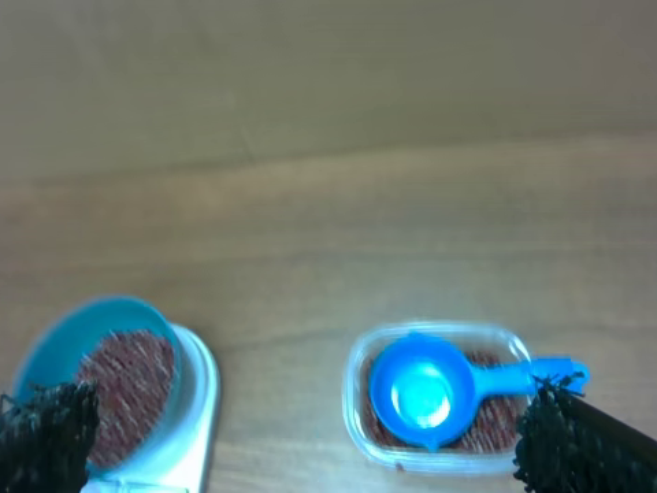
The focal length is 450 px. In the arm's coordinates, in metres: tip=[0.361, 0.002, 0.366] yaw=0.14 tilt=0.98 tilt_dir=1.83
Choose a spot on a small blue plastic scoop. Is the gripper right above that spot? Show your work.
Small blue plastic scoop: at (430, 390)
Spot straight below the gripper: (386, 487)
Gap right in the image ~ 0.046 m
Gap up in the image ~ 0.074 m
Image right, in the arm's axes = (cos(yaw), sin(yaw)) = (cos(0.14), sin(0.14)) = (0.990, 0.140)
Image up, in the arm's axes = (-sin(yaw), cos(yaw)) = (-0.140, 0.990)
Move = gap right * image right + gap up * image up = 0.046 * (0.990, 0.140) + 0.074 * (-0.140, 0.990) = (0.035, 0.080) m
Target = tip + move = (0.361, 0.002) + (0.035, 0.080) = (0.396, 0.082) m
Length of the move = sqrt(0.035**2 + 0.080**2) = 0.087 m
Lined up (within 0.02 m)? 0.087 >= 0.02, so no
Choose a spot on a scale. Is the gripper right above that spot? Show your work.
Scale: at (171, 473)
Spot straight below the gripper: (386, 487)
Gap right in the image ~ -0.206 m
Gap up in the image ~ 0.011 m
Image right, in the arm's axes = (cos(yaw), sin(yaw)) = (cos(0.14), sin(0.14)) = (0.990, 0.140)
Image up, in the arm's axes = (-sin(yaw), cos(yaw)) = (-0.140, 0.990)
Move = gap right * image right + gap up * image up = -0.206 * (0.990, 0.140) + 0.011 * (-0.140, 0.990) = (-0.205, -0.018) m
Target = tip + move = (0.361, 0.002) + (-0.205, -0.018) = (0.156, -0.016) m
Length of the move = sqrt((-0.205)**2 + (-0.018)**2) = 0.206 m
Lined up (within 0.02 m)? 0.206 >= 0.02, so no
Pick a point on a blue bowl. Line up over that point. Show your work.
Blue bowl: at (117, 314)
Spot straight below the gripper: (386, 487)
Gap right in the image ~ -0.263 m
Gap up in the image ~ 0.154 m
Image right, in the arm's axes = (cos(yaw), sin(yaw)) = (cos(0.14), sin(0.14)) = (0.990, 0.140)
Image up, in the arm's axes = (-sin(yaw), cos(yaw)) = (-0.140, 0.990)
Move = gap right * image right + gap up * image up = -0.263 * (0.990, 0.140) + 0.154 * (-0.140, 0.990) = (-0.282, 0.116) m
Target = tip + move = (0.361, 0.002) + (-0.282, 0.116) = (0.079, 0.118) m
Length of the move = sqrt((-0.282)**2 + 0.116**2) = 0.305 m
Lined up already (within 0.02 m)? 0.305 >= 0.02, so no
